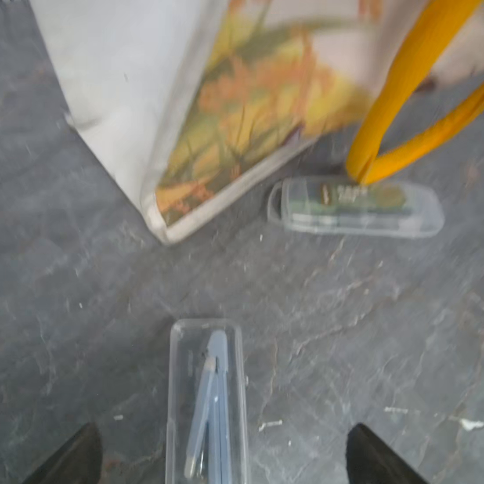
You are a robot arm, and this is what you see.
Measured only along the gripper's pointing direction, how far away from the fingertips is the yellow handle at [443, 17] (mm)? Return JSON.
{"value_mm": 79}
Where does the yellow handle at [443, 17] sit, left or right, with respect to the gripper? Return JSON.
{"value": "right"}
